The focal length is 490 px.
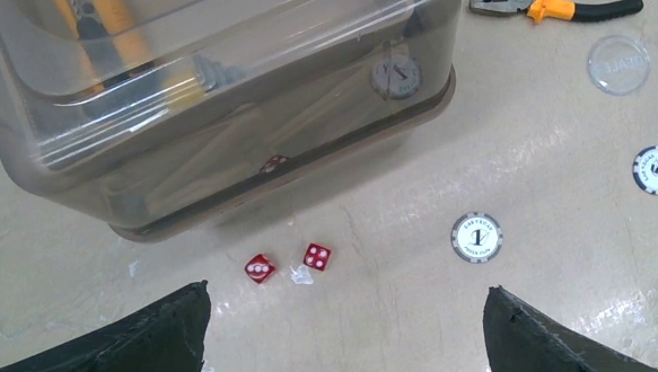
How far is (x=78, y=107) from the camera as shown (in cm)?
19.5

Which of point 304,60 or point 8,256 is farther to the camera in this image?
point 8,256

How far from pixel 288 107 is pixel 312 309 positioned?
201 millimetres

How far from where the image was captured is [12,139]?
0.642 ft

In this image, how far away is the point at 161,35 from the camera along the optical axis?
19.4cm

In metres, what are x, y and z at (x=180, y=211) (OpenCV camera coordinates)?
(-0.081, 0.014, 0.274)

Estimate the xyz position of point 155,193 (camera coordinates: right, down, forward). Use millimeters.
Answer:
(-83, 4, 243)

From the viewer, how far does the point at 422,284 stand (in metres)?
0.372

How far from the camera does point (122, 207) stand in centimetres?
24.1

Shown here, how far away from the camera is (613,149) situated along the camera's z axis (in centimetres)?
37.6

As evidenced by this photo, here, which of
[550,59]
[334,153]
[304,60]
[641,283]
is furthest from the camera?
[550,59]

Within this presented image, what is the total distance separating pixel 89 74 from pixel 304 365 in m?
0.261

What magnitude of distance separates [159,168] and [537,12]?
32.3 centimetres

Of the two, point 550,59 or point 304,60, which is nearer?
point 304,60

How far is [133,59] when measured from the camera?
0.637ft

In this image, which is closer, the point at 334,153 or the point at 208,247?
the point at 334,153

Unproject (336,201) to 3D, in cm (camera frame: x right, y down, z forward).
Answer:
(0.7, 1.2, 38.7)

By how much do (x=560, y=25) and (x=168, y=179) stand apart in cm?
33.8

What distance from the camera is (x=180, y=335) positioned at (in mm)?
125

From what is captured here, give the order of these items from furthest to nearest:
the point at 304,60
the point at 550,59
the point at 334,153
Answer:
the point at 550,59
the point at 334,153
the point at 304,60

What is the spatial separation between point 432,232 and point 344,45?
0.721 feet

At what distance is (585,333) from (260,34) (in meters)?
0.330

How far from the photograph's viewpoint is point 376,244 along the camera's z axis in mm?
380
